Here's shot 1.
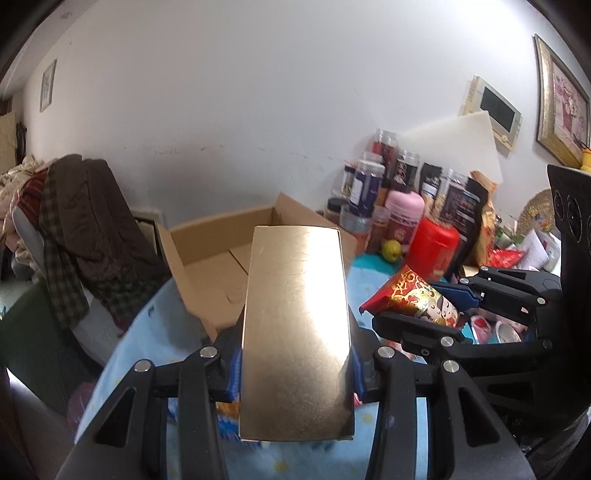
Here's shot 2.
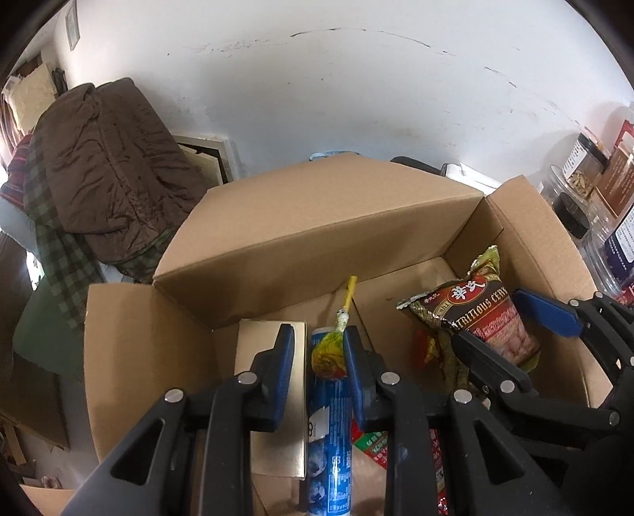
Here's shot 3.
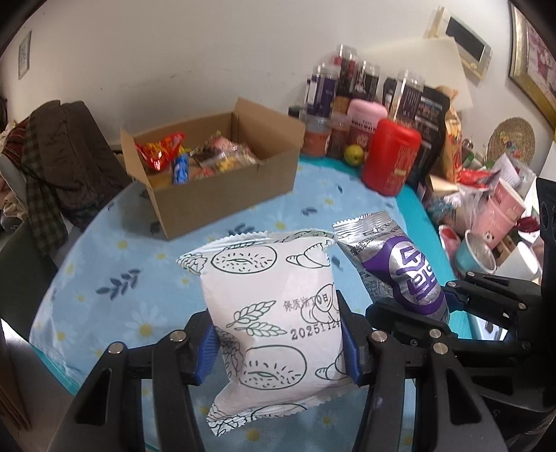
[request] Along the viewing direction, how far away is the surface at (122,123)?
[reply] 0.711 m.
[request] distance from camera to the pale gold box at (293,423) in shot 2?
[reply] 0.118 m.
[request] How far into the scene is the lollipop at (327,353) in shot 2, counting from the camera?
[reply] 0.130 m.
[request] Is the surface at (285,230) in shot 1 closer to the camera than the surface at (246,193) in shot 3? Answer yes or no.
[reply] Yes.
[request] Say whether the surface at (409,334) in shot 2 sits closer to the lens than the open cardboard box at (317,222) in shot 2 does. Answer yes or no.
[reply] No.
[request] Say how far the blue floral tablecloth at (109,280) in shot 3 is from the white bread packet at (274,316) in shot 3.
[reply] 0.254 m.
